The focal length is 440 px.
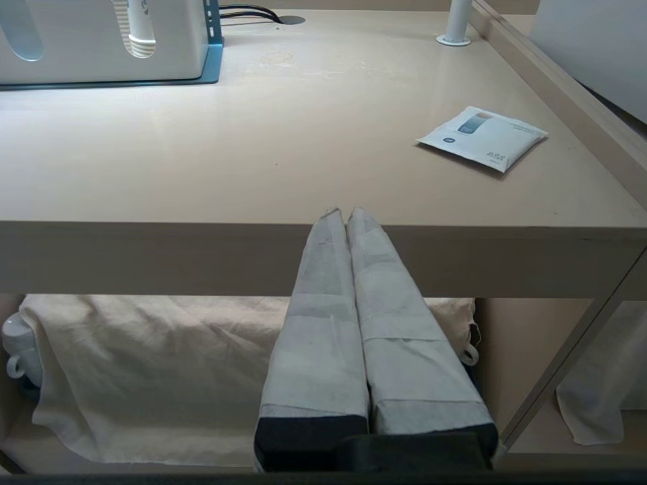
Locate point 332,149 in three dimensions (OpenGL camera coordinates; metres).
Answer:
(0.009, 0.099, -0.472)

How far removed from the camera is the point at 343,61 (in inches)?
26.34

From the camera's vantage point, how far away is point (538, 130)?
507 millimetres

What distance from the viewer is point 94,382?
2.316ft

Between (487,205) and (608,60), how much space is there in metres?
0.313

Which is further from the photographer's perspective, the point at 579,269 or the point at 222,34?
the point at 222,34

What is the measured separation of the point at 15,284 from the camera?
0.425 metres

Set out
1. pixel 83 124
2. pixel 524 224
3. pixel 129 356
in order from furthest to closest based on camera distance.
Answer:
pixel 129 356
pixel 83 124
pixel 524 224

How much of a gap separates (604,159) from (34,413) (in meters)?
0.884

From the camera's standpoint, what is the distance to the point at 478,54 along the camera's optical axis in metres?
0.710

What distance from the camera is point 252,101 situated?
554 mm

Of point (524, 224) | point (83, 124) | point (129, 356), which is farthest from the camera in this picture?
point (129, 356)

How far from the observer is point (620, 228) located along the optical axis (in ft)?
1.284

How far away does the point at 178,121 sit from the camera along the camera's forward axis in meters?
0.511

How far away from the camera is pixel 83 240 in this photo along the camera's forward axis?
38.3 cm

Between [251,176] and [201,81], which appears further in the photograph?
[201,81]

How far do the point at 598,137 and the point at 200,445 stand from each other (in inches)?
27.78

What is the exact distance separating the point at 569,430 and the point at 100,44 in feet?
3.043

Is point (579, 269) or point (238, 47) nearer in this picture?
point (579, 269)

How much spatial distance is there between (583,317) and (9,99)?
0.732 metres

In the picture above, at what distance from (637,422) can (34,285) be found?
93.9cm

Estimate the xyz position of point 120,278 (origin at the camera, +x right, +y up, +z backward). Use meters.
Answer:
(-0.196, -0.035, -0.418)

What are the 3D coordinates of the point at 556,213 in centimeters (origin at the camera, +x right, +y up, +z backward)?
(20.6, 2.5, -40.1)
